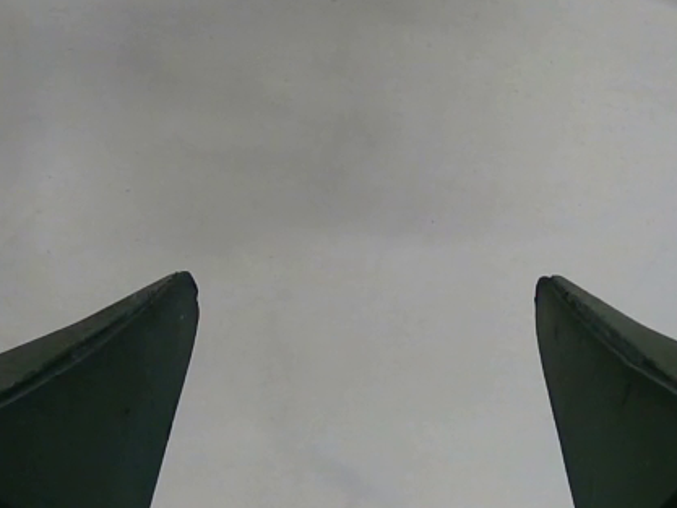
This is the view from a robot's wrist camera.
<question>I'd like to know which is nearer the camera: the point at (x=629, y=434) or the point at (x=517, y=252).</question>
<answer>point at (x=629, y=434)</answer>
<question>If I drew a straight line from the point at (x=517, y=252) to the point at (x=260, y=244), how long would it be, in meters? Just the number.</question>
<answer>0.111</answer>
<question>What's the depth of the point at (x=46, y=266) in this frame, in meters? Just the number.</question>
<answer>0.232</answer>
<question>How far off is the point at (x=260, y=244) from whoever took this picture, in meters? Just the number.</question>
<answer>0.245</answer>
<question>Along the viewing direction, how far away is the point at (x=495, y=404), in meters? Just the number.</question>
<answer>0.331</answer>
